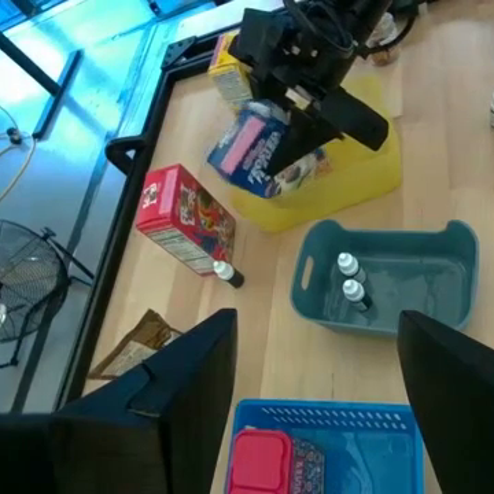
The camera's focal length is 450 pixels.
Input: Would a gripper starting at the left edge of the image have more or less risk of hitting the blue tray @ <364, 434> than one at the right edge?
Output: less
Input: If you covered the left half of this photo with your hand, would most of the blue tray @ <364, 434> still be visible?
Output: yes
